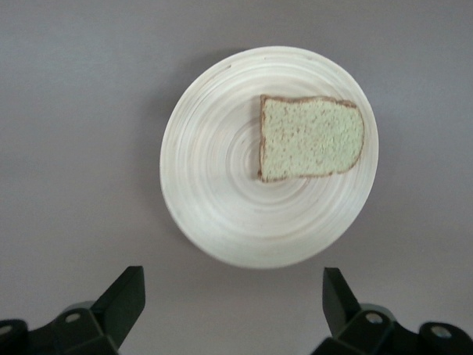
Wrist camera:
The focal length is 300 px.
Estimate how far from the lens the bread at 312,138 is. Use a full sentence. The camera is separated from the bread at 312,138 by 40.9 centimetres.
Give the depth of the plate at 219,176 relative to the camera. Use a full sentence. The plate at 219,176 lies at roughly 41.5 centimetres from the camera.
To get my fingers lined up with the bread at 312,138, which way and how far do I move sideways? Use a full sentence. Laterally, the bread at 312,138 lies away from the gripper tips by 9.0 centimetres to the right.
If you want to line up with the plate at 219,176, is it a left or a right move? Use a full sentence. To grasp the plate at 219,176, the jaws have to slide left.
